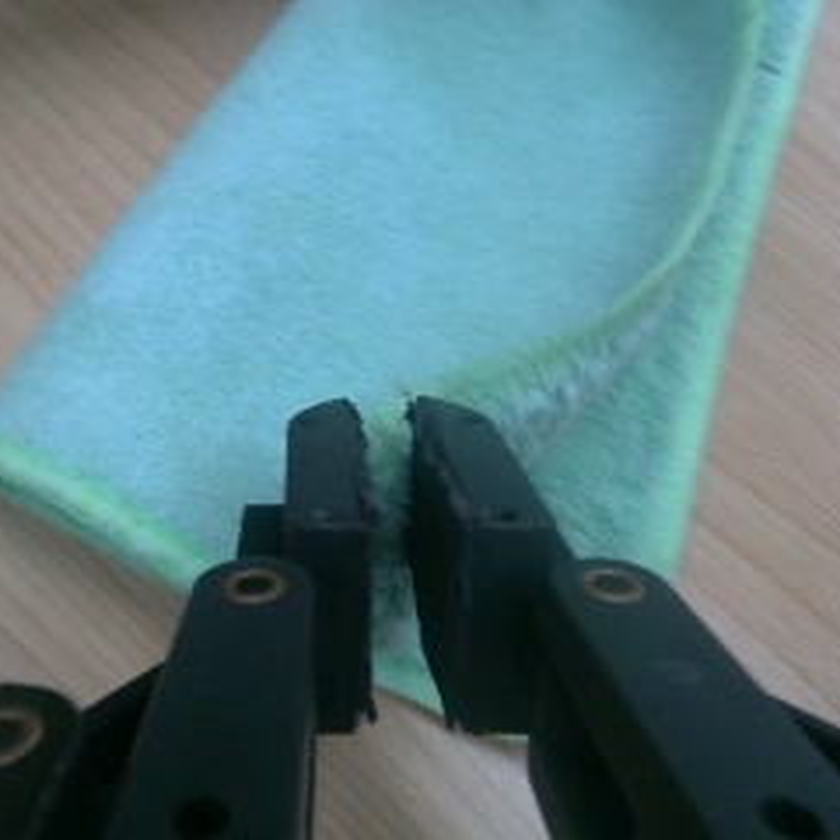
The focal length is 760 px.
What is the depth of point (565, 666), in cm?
6.6
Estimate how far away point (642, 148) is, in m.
0.181
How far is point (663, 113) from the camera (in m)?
0.185
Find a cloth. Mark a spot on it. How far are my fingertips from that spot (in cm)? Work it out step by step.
Where the fingertips would meet: pixel (376, 478), depth ≈ 11.2 cm
Cloth: pixel (418, 229), depth ≈ 17.2 cm
Forward = object depth - fingertip depth = 17.2 - 11.2 = 6.0 cm
Right of the fingertips ≈ 1.4 cm
Down from the fingertips ≈ -5.2 cm
Distance = √(forward² + right² + down²) = √(6.0² + 1.4² + (-5.2)²) = 8.1 cm
